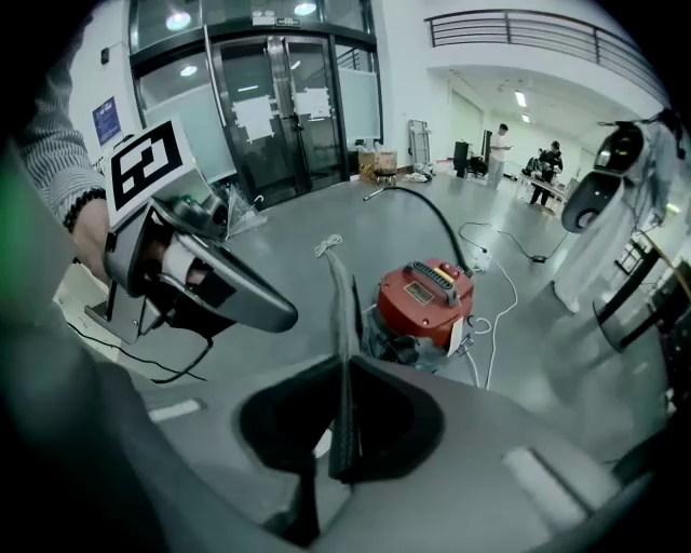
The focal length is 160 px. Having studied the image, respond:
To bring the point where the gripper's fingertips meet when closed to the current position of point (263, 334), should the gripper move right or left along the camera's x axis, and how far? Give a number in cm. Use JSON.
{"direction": "left", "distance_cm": 43.7}

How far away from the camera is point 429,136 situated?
8.883 feet

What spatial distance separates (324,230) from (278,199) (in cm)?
130.7

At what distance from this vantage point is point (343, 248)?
1231mm

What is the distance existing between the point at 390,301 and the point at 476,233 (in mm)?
1473

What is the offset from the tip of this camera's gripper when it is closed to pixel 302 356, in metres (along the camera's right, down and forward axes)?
(-0.195, 0.334, 0.592)

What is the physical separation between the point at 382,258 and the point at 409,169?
2853 mm

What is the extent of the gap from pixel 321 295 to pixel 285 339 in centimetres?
31.7

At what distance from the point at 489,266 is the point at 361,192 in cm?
181.1

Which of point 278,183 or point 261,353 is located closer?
point 261,353

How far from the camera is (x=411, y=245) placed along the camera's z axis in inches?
46.46

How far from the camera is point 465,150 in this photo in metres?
3.019

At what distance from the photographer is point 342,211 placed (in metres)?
1.738

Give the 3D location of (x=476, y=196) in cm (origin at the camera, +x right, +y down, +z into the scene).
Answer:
(198.3, -118.7, 194.1)

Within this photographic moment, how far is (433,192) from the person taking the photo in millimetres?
1998

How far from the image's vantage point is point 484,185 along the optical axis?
2.422m

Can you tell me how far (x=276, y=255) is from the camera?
4.215 feet

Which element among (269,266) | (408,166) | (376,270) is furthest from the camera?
(408,166)

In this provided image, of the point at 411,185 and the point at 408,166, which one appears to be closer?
the point at 411,185

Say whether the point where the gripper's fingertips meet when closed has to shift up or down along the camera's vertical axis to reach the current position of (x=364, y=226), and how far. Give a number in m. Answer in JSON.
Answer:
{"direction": "up", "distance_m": 0.489}

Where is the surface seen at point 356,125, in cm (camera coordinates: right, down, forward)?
(18.1, -253.4, 220.8)

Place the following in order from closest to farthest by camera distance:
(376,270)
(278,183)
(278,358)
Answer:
(278,358)
(376,270)
(278,183)

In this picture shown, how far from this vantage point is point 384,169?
231.5cm

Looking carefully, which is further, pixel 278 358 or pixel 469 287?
pixel 278 358

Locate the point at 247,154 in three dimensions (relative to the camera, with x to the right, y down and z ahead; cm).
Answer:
(-126.3, -152.8, 162.2)

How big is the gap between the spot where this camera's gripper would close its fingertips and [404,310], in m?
0.256

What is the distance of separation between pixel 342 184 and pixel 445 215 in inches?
70.33
